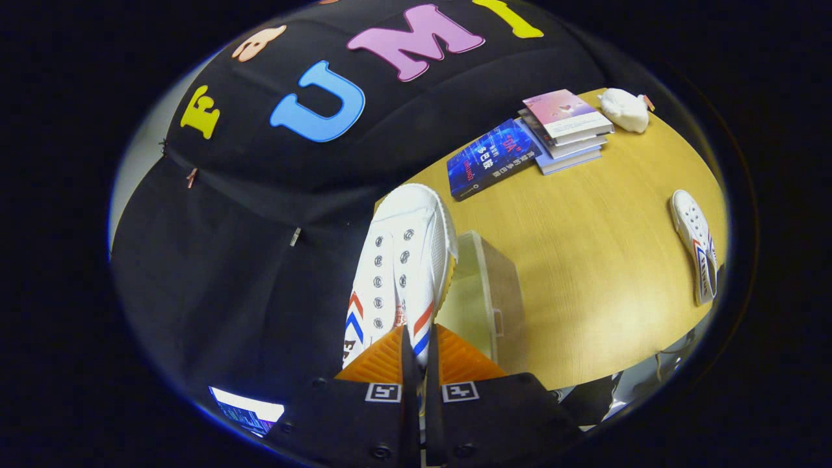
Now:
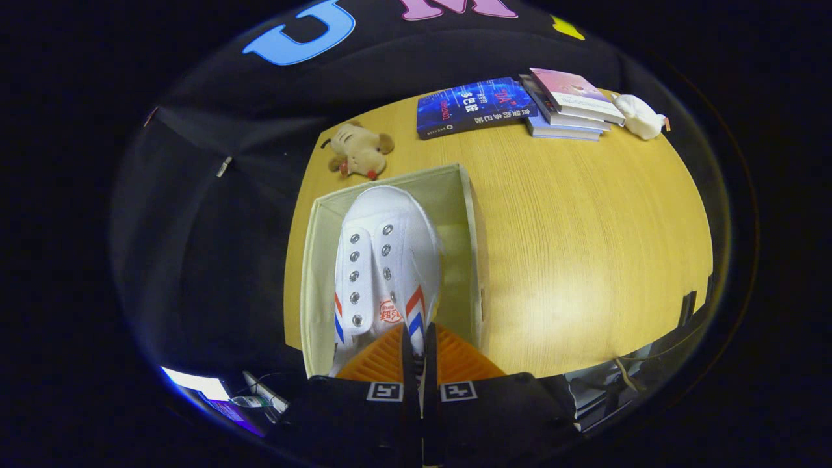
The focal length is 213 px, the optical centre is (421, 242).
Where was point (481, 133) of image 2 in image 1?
[502, 185]
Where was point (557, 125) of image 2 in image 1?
[560, 157]
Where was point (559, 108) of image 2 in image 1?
[555, 140]
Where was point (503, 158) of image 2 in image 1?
[524, 203]
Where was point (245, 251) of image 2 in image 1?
[322, 307]
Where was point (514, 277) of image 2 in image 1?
[547, 304]
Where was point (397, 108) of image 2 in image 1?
[432, 175]
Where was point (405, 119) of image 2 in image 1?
[440, 184]
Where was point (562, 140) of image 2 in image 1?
[569, 169]
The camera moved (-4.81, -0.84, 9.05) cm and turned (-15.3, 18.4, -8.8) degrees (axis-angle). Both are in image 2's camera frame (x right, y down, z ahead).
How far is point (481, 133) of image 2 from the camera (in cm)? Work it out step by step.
Match in image 1: (502, 185)
Lens distortion: too large to triangulate
Depth ≈ 39.5 cm
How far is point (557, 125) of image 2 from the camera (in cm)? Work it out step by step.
Match in image 1: (560, 157)
Lens distortion: too large to triangulate
Depth ≈ 29.6 cm
